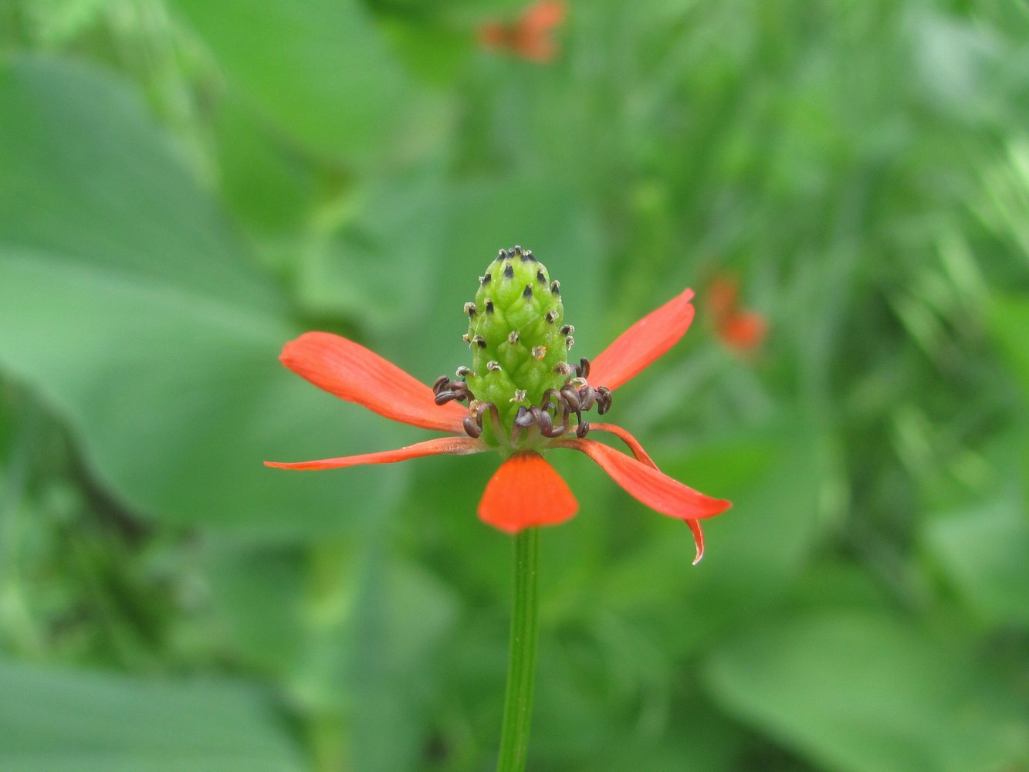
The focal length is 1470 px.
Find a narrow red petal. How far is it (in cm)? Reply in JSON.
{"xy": [392, 455], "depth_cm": 6.7}
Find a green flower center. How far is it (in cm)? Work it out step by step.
Position in the image: (519, 360)
Endpoints: (507, 250), (530, 446)
Apparent size = sqrt((530 - 507)^2 + (446 - 250)^2) = 197 px
True size: about 1.1 cm
Distance = focal length * true size / apparent size = 1470 * 1.1 / 197 = 8.2 cm
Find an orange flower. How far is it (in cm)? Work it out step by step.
Position in the image: (525, 462)
Endpoints: (282, 360), (726, 503)
Apparent size = sqrt((726 - 282)^2 + (503 - 360)^2) = 466 px
True size: about 2.3 cm
Distance = focal length * true size / apparent size = 1470 * 2.3 / 466 = 7.3 cm
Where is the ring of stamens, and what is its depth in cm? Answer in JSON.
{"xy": [531, 415], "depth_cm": 7.8}
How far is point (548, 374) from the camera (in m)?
0.08
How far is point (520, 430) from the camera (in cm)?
7.8
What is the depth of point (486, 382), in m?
0.08
